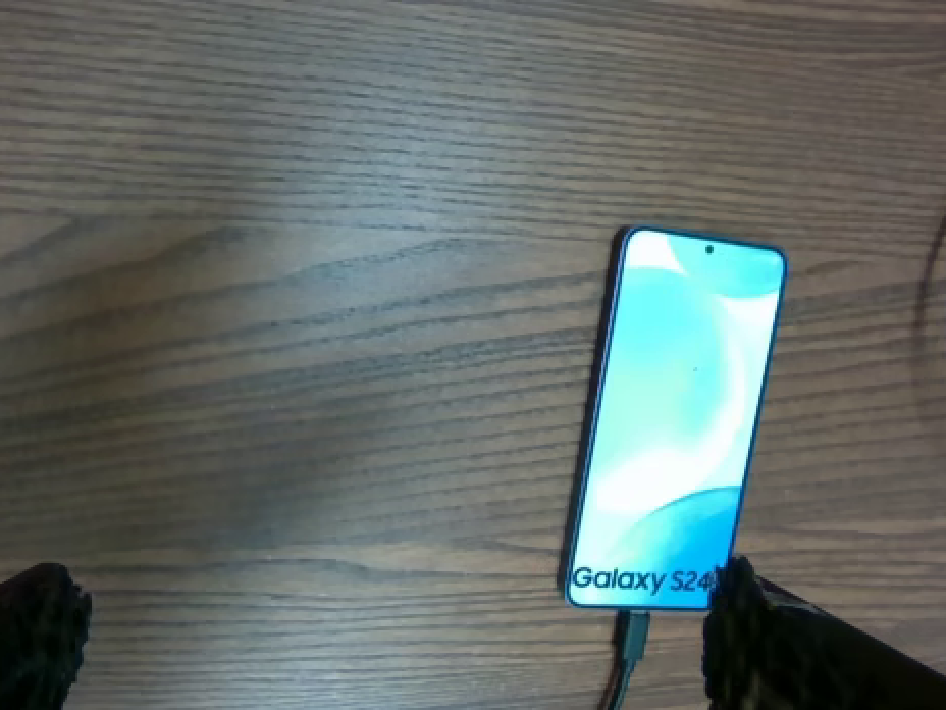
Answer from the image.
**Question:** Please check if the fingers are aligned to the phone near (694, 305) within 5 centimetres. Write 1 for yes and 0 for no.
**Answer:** 0

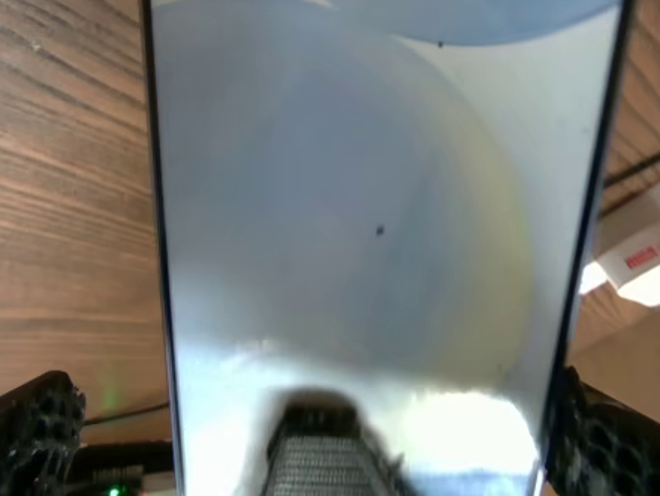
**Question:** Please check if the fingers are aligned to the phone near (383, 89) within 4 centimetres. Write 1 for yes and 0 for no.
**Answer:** 0

